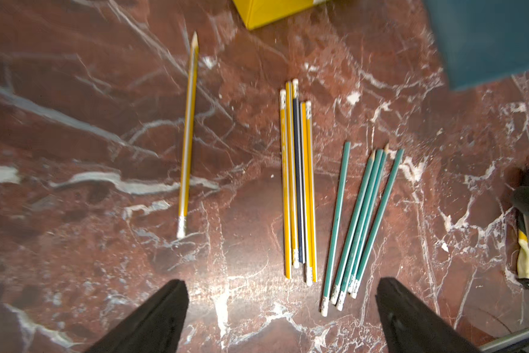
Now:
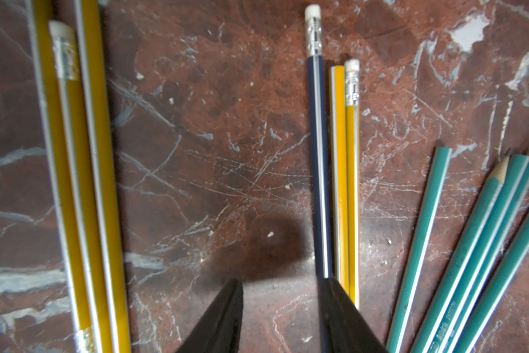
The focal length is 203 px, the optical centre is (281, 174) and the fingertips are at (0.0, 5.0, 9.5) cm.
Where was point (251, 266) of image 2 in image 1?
[261, 192]
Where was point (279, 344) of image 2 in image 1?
[274, 241]
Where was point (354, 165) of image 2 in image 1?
[310, 145]
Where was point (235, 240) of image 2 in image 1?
[255, 177]
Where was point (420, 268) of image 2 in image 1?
[343, 202]
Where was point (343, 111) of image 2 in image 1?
[305, 121]
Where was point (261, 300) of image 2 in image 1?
[265, 212]
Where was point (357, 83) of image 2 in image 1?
[310, 111]
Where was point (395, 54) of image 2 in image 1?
[325, 102]
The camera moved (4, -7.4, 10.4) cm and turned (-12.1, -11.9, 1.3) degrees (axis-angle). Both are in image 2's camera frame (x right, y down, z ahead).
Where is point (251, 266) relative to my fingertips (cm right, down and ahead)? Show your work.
In image 1: (261, 192)
Lens distortion: small
With the camera's turn undone = (261, 192) rotated by (12.1, 11.9, -1.3) degrees = (303, 149)
Parallax in y = 149 − 266 = -117 px
Pixels from centre = 149 − 174 = -25 px
Depth = (focal length × move down − pixels from centre × move ahead) / parallax = (203 × (-7.4) − (-25) × 10.4) / (-117) = (-1502.2 − (-260)) / (-117) = -1242.2 / (-117) = 10.6 cm
Right of the camera ≈ -1.6 cm
Down from the camera ≈ 4.5 cm
From the fingertips = (right, down, depth) − fingertips = (-1.6, 4.5, 10.6) − (0.0, 5.0, 9.5) = (-1.6, -0.5, 1.1) cm
If I closed now, would that point be between the fingertips? maybe
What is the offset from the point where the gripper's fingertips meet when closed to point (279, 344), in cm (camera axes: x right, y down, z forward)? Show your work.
In image 1: (274, 241)
Lens distortion: small
With the camera's turn undone = (274, 241) rotated by (12.1, 11.9, -1.3) degrees = (317, 196)
Parallax in y = 196 − 344 = -148 px
Pixels from centre = 196 − 174 = 22 px
Depth = (focal length × move down − pixels from centre × move ahead) / parallax = (203 × (-7.4) − 22 × 10.4) / (-148) = (-1502.2 − 228.8) / (-148) = -1731 / (-148) = 11.7 cm
Right of the camera ≈ -0.1 cm
Down from the camera ≈ 9.2 cm
From the fingertips = (right, down, depth) − fingertips = (-0.1, 9.2, 11.7) − (0.0, 5.0, 9.5) = (-0.1, 4.2, 2.2) cm
If I closed now, would that point be between the fingertips? no
